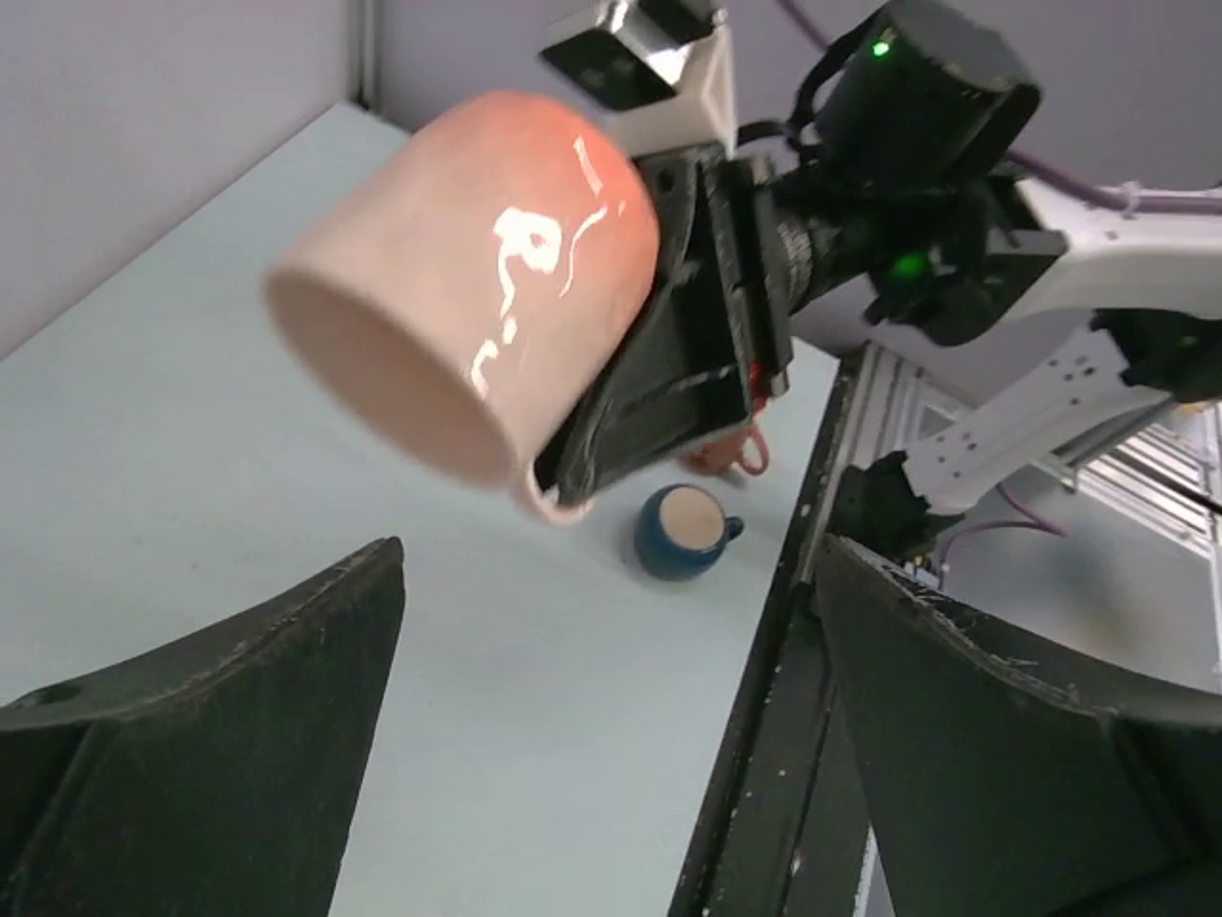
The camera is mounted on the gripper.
Estimate the mug at 464,295's real width, not how big it looks in the image.
=> 0.089 metres
Guess how far the mug at 464,295 is from the lens.
=> 0.190 metres
